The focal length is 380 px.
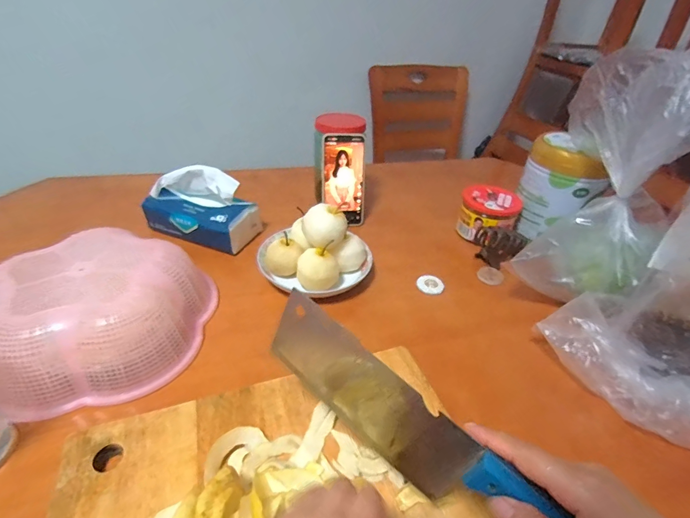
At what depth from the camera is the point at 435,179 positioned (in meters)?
0.879

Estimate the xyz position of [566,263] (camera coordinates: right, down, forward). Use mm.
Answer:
(295, 6, 503)

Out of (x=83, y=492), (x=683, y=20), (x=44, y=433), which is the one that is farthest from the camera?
(x=683, y=20)

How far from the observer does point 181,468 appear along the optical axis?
1.103 feet

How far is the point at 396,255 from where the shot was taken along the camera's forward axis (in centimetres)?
65.0

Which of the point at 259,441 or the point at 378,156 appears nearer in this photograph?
the point at 259,441

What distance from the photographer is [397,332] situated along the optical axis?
0.501 m

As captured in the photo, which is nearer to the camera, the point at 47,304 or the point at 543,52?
the point at 47,304

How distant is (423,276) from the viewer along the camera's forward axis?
0.594 m

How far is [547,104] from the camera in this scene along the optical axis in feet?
4.417

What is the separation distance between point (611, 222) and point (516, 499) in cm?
40.3

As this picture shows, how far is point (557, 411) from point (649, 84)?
0.390m

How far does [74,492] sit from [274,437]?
165mm

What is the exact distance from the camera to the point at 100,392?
397mm

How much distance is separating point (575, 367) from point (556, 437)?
86 millimetres

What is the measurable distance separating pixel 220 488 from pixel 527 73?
165.0 cm

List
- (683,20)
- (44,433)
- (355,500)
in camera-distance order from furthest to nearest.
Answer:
(683,20) > (44,433) > (355,500)

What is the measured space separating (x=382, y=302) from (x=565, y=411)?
0.833ft

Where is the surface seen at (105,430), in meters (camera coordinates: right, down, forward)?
(-0.225, 0.161, 0.355)

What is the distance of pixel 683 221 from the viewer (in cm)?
40.9

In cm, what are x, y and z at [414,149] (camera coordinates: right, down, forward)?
(27.9, -44.1, 151.3)

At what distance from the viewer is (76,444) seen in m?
0.339
